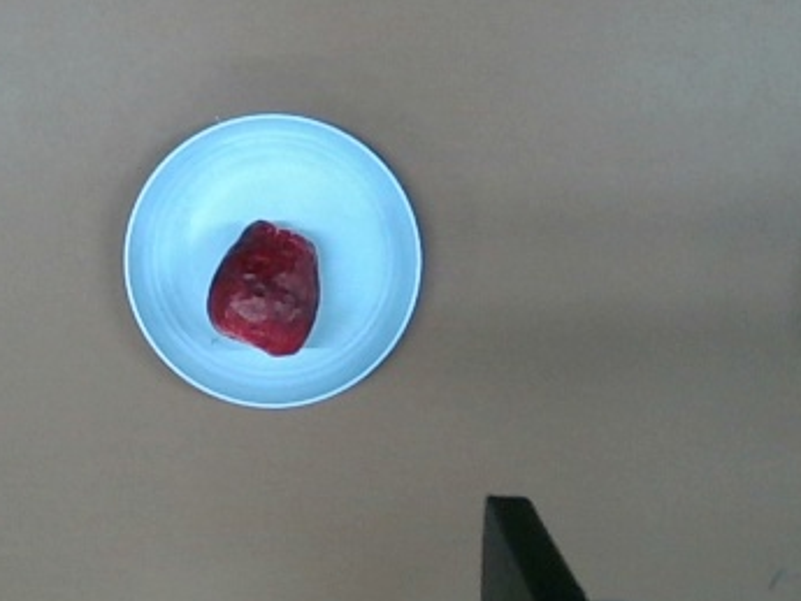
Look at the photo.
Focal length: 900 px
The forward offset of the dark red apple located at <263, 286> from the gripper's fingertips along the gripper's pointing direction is 0.380 metres.
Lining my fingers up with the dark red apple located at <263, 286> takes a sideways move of 0.003 metres right.
